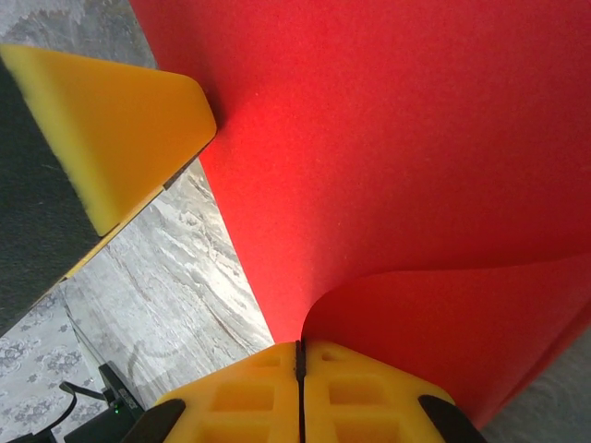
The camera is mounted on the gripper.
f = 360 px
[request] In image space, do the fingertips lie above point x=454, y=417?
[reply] yes
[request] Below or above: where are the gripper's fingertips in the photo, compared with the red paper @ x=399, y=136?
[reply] below
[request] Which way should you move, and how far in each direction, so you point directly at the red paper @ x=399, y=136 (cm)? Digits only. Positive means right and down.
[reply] [1.6, -5.9]
